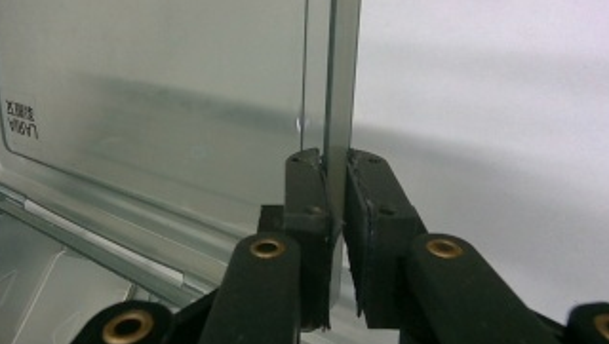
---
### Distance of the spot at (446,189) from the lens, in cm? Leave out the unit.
14.7

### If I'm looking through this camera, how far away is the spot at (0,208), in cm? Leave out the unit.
17.2

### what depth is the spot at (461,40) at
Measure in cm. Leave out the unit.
16.5

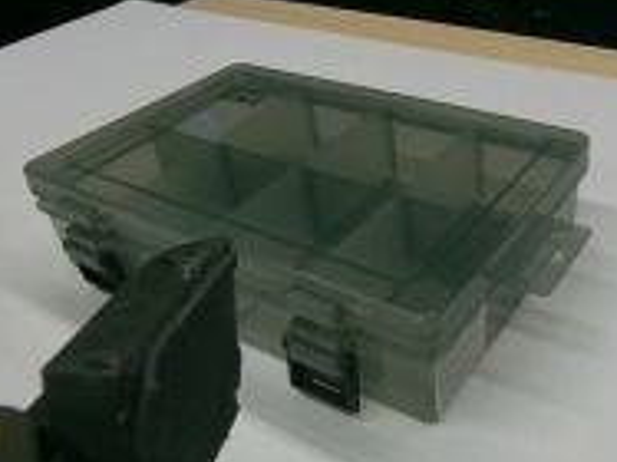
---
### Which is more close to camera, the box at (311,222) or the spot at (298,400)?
spot at (298,400)

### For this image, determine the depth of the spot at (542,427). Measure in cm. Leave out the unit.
22.5

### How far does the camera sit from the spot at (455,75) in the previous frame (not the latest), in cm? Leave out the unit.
16.1

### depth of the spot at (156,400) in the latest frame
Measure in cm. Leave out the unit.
7.2

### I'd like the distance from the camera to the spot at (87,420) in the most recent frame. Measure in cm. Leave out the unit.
6.8

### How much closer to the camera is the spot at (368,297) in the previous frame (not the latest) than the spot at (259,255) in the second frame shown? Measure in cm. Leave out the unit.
16.6

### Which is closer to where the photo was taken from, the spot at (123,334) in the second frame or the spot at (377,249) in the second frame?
spot at (123,334) in the second frame

